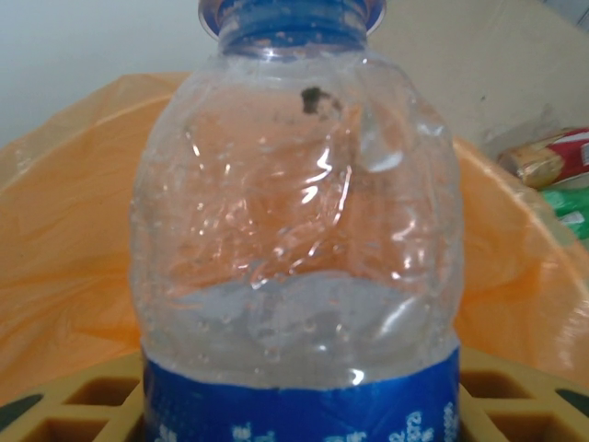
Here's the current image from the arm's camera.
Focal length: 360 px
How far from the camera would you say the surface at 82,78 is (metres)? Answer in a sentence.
It's roughly 0.46 meters from the lens.
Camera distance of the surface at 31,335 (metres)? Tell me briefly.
Estimated at 0.19 meters.
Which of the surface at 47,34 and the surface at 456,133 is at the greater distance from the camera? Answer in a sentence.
The surface at 456,133 is the farther one.
